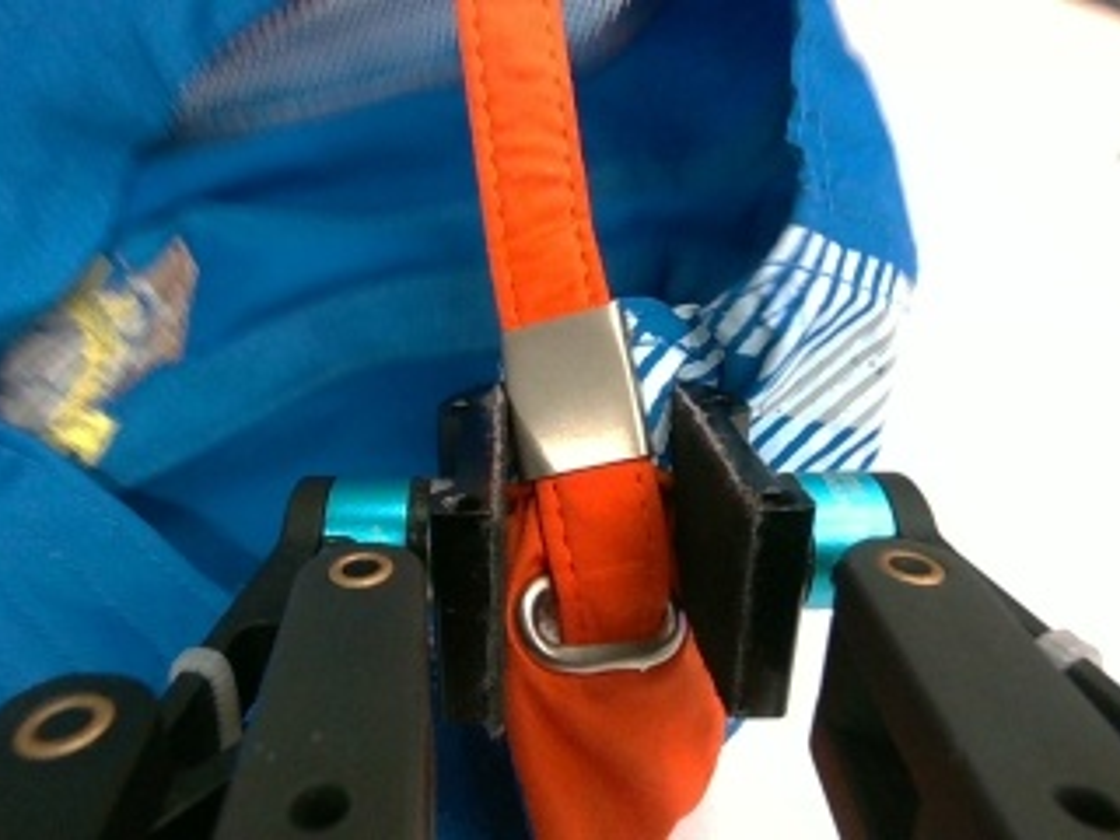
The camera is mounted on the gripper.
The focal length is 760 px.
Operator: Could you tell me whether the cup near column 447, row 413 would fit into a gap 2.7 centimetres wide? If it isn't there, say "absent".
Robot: absent
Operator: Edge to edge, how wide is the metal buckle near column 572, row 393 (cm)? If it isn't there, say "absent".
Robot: The metal buckle near column 572, row 393 is approximately 1.6 centimetres in width.
